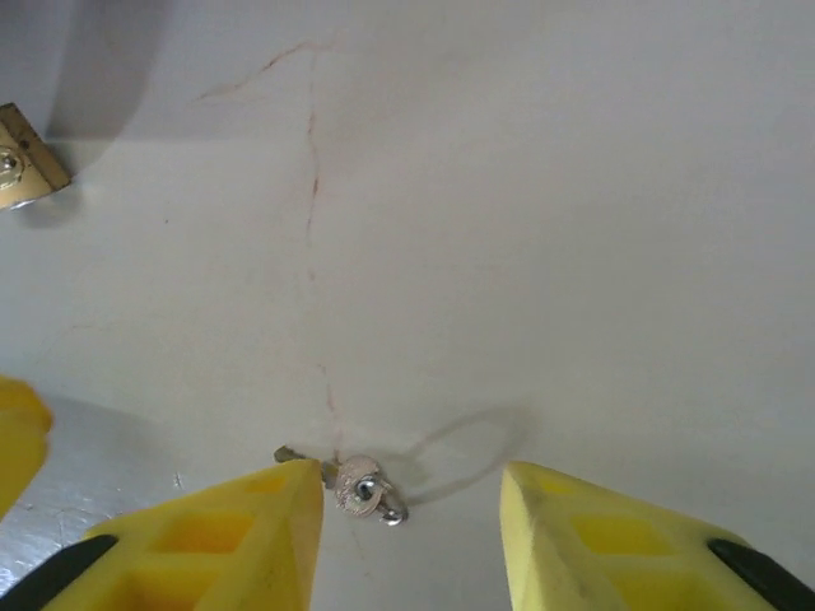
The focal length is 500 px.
Q: If this photo were printed and then turned round through a full circle, which side would the padlock located at (23, 166) be on, right or left?
1) right
2) left
A: 2
Q: A robot computes the horizontal offset from the padlock located at (23, 166) to the small silver key located at (357, 484) in image pixels, with x increasing rightward. Is that offset negative or positive?
1) negative
2) positive
A: 2
